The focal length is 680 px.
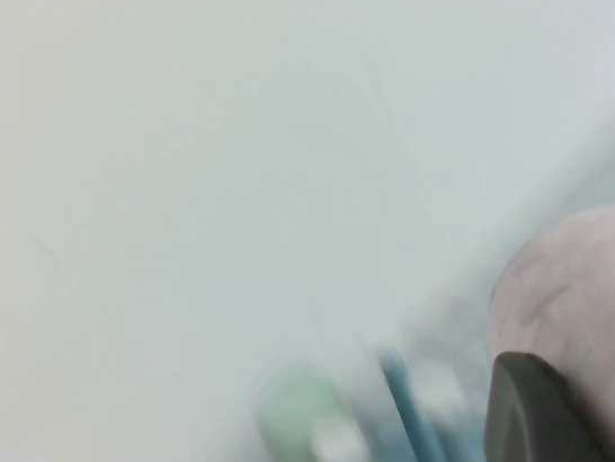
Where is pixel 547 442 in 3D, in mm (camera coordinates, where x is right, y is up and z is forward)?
(29, -26, 85)

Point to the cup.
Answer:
(581, 293)

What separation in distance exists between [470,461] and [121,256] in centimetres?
32.3

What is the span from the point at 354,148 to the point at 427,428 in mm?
252

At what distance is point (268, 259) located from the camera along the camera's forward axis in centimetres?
56.7

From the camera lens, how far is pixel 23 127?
1.408ft

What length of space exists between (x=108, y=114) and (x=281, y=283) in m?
0.20

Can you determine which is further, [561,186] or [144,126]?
[561,186]

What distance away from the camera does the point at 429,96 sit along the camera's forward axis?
2.076 feet

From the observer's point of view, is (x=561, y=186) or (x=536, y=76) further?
(x=561, y=186)

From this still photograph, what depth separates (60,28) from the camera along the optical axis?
1.394ft

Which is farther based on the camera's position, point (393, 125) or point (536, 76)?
point (536, 76)

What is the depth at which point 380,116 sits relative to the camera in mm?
603

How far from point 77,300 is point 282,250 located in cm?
17.2

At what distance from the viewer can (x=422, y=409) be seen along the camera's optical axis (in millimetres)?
445

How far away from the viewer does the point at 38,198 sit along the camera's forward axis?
0.45 metres

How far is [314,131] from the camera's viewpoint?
56.4cm

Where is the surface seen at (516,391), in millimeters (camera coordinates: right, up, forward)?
(30, -23, 100)
